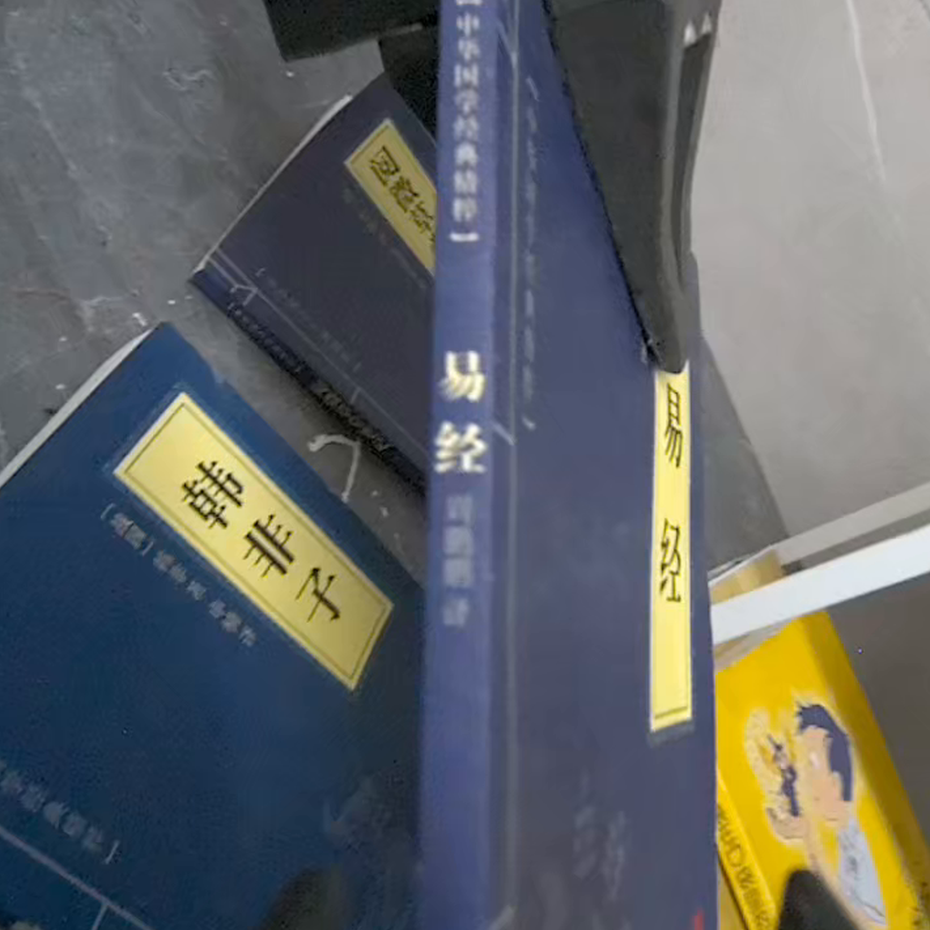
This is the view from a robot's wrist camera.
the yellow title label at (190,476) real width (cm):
3
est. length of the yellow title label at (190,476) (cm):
9
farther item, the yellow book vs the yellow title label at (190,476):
yellow book
